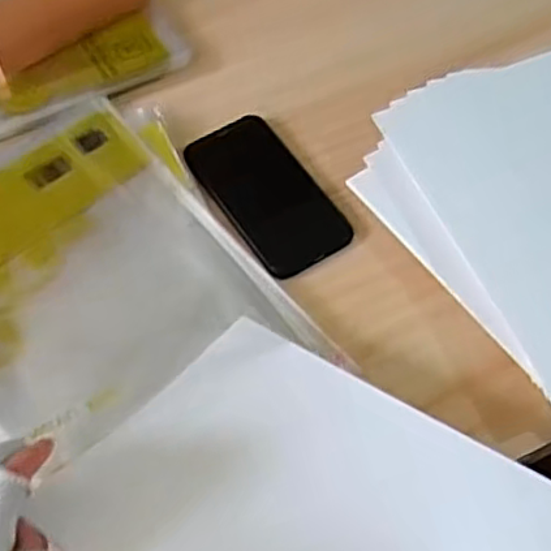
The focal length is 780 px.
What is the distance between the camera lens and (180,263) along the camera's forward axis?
1.963ft

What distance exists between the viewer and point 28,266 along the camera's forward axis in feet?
1.98

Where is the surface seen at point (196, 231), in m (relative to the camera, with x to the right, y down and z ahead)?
(-0.061, -0.031, 0.612)

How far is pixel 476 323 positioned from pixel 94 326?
0.28 meters

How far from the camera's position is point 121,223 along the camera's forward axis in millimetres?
620

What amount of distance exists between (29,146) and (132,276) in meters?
0.15

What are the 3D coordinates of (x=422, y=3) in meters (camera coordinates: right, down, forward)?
(0.133, -0.241, 0.750)

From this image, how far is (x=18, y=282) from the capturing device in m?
0.60

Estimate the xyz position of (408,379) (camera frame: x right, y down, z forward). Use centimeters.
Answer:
(9.6, 7.7, 56.1)

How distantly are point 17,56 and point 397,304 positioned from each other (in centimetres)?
38.2

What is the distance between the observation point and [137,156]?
648 millimetres

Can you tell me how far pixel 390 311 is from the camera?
23.33 inches

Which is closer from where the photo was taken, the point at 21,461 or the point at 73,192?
the point at 21,461

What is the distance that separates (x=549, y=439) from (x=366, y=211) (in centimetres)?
22.3

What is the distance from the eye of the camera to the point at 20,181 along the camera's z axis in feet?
2.10

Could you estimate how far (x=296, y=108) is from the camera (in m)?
0.68

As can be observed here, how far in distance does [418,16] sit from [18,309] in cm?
43.9

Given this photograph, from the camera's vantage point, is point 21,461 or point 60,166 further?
point 60,166

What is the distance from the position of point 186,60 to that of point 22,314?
269 millimetres

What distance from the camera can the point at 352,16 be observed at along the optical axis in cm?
73.5
